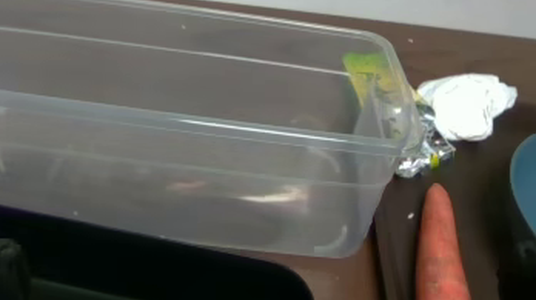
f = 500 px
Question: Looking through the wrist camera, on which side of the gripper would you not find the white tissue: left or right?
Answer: Left

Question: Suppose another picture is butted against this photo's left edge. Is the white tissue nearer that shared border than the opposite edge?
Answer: No

